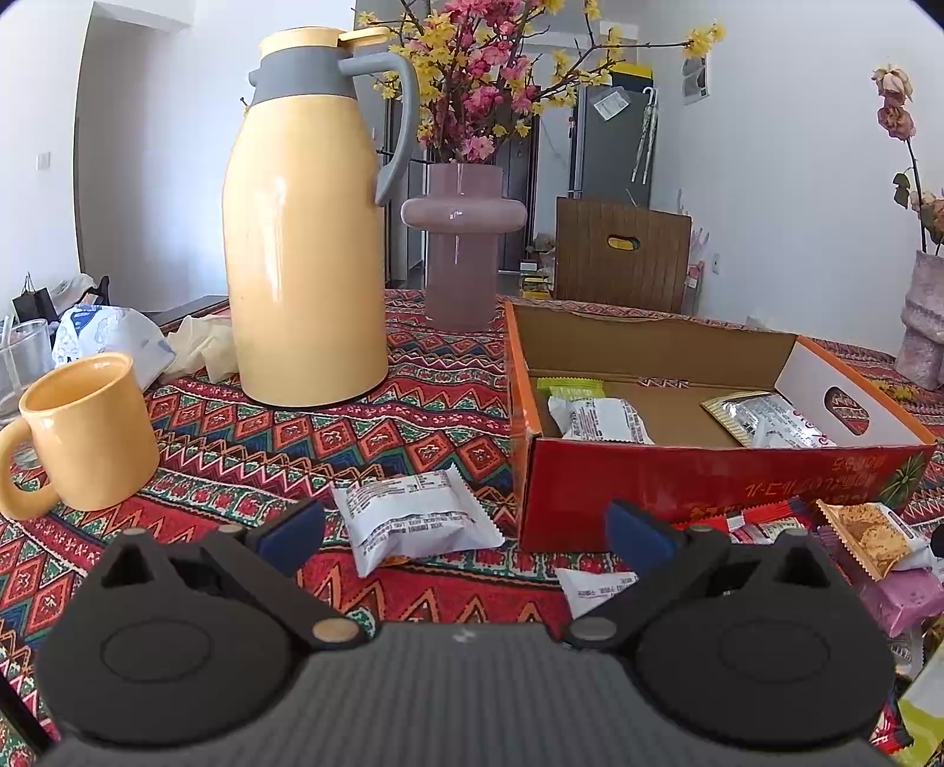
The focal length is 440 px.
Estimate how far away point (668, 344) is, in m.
0.39
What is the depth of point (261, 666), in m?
0.05
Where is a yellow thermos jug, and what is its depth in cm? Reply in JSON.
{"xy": [301, 236], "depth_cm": 28.6}
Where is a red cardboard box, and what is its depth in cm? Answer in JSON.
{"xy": [679, 490], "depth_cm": 18.9}
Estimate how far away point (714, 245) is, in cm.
173.2
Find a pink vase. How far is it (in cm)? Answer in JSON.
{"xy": [464, 236], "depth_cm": 47.5}
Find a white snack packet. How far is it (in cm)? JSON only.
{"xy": [413, 520], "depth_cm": 19.7}
